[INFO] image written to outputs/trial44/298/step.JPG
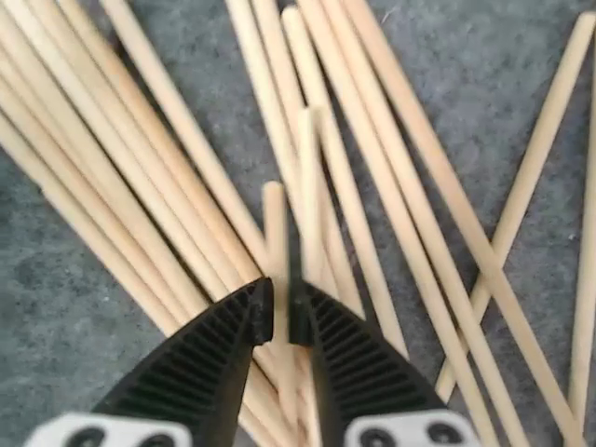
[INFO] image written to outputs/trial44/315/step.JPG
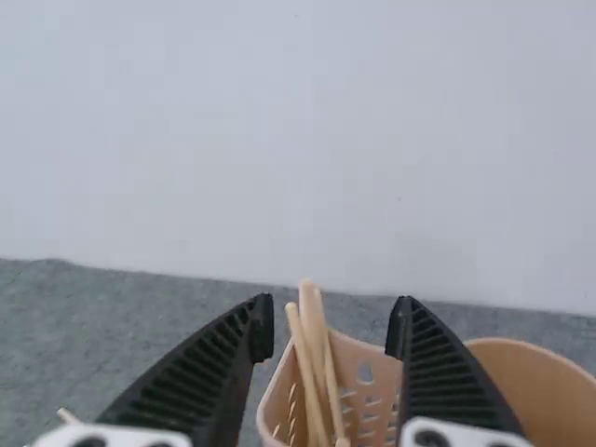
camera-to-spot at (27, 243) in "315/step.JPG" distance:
50 cm
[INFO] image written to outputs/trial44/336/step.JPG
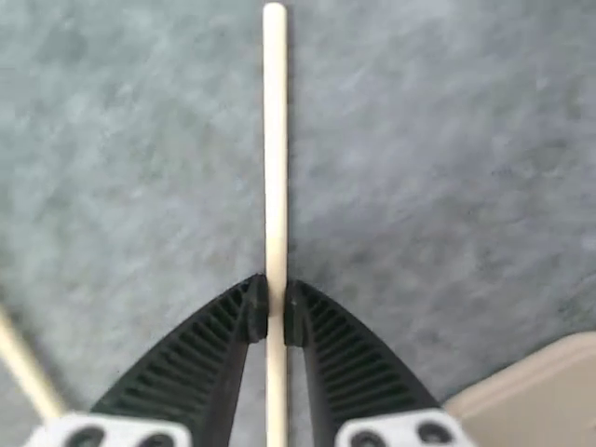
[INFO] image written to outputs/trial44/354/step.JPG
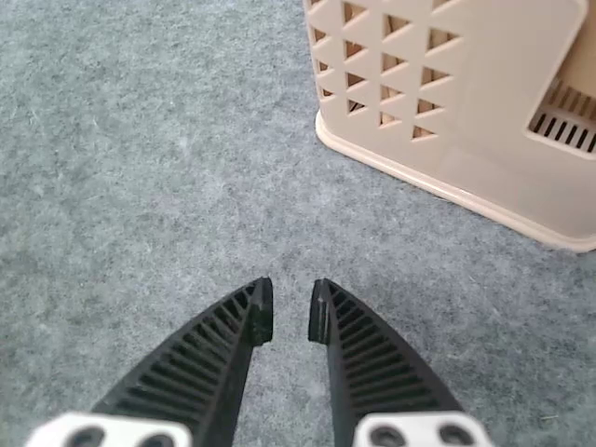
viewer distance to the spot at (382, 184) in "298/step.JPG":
12 cm
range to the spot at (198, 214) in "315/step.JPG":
47 cm
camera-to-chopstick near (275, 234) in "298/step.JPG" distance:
12 cm
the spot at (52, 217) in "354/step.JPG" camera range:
22 cm
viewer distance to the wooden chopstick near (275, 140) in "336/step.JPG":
11 cm
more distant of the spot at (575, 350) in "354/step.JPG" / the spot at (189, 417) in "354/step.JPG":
the spot at (575, 350) in "354/step.JPG"
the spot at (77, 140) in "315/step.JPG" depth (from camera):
43 cm
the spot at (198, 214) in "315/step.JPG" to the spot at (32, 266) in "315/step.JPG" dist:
19 cm
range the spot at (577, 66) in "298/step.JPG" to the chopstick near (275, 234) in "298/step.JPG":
10 cm
